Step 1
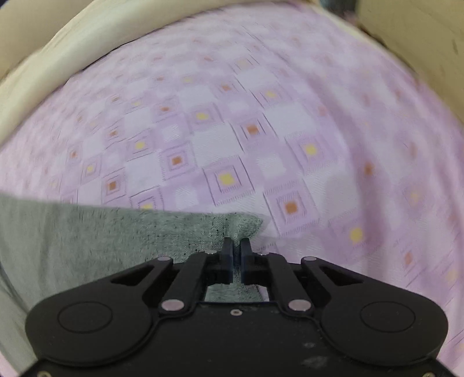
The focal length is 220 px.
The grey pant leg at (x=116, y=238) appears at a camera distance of 0.173m.
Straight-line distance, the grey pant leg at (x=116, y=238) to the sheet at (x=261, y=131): 0.171m.
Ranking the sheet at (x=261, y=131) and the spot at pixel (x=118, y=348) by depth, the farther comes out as the sheet at (x=261, y=131).
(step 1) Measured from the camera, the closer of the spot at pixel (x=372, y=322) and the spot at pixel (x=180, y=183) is the spot at pixel (x=372, y=322).
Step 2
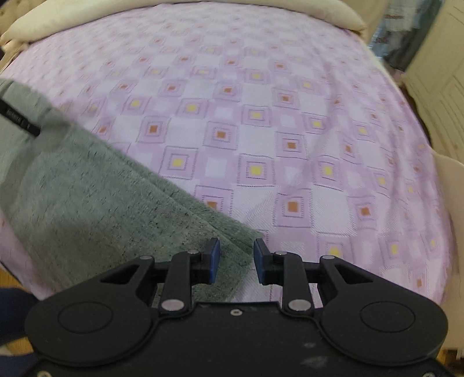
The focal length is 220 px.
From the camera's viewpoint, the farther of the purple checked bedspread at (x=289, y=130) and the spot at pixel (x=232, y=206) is the purple checked bedspread at (x=289, y=130).
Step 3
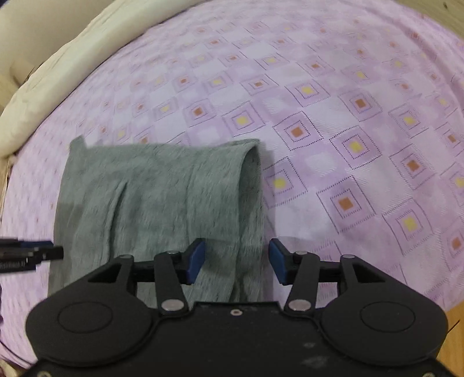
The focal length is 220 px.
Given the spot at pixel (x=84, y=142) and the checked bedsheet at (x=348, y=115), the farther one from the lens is the spot at pixel (x=84, y=142).
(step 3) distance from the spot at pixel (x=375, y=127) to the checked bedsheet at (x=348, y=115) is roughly 0.032m
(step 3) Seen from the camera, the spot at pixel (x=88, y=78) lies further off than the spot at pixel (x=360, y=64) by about 0.253m.
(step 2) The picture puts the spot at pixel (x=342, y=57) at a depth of 0.361m.
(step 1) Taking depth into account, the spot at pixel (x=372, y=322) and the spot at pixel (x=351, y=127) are 0.196m apart.
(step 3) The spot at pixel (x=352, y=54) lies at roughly 0.225m from the camera.
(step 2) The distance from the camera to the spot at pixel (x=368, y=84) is 0.322m.
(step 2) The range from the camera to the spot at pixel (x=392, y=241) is 0.180m.
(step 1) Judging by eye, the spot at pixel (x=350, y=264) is 0.136m from the camera.
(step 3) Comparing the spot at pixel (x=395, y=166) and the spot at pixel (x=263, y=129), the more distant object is the spot at pixel (x=263, y=129).
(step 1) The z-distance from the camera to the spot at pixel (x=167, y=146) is 0.215m.
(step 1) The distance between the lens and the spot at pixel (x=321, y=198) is 0.164m.
